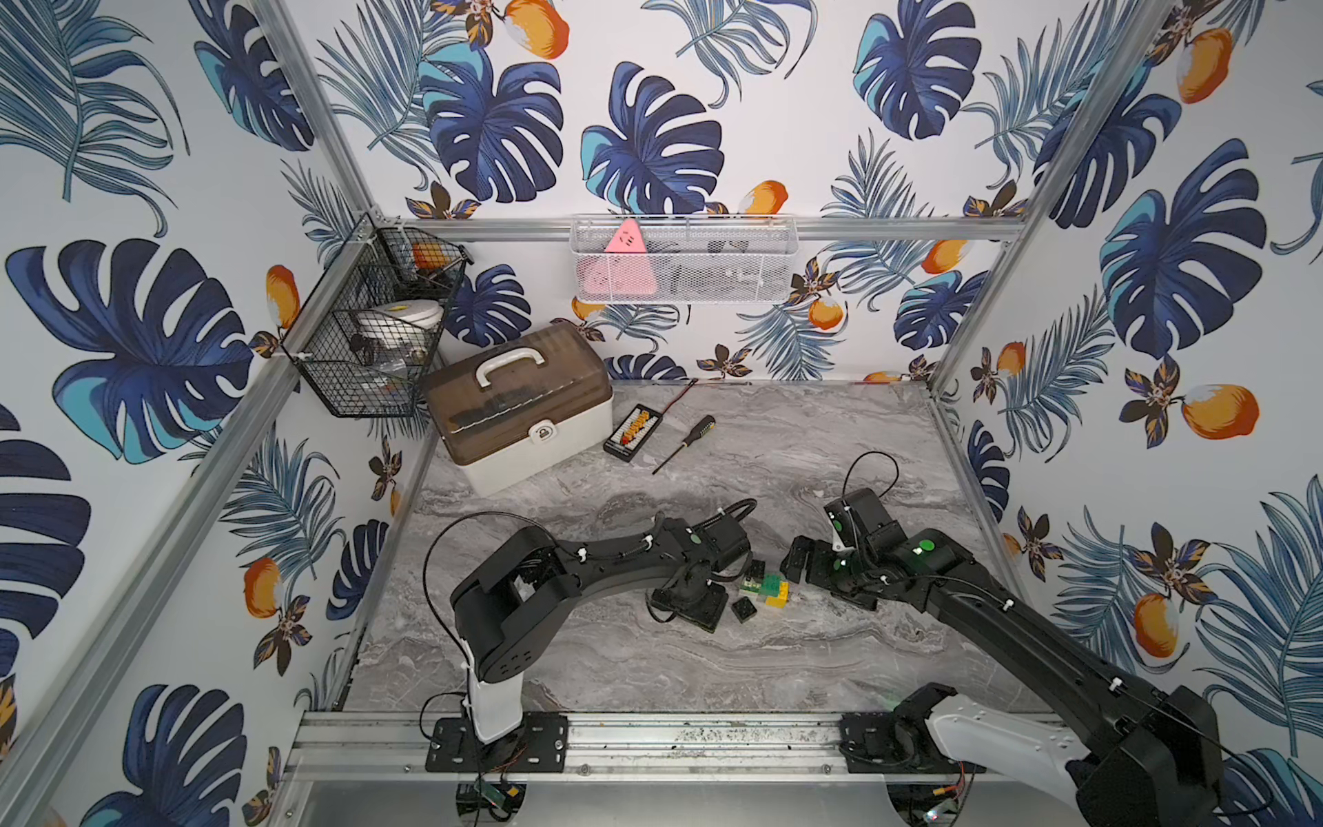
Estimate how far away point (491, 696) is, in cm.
56.3
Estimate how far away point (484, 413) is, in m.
0.892
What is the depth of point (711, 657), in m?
0.844
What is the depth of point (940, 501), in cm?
103.1
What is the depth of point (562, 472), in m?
1.077
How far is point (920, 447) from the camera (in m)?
1.119
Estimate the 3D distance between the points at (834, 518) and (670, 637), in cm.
37.4
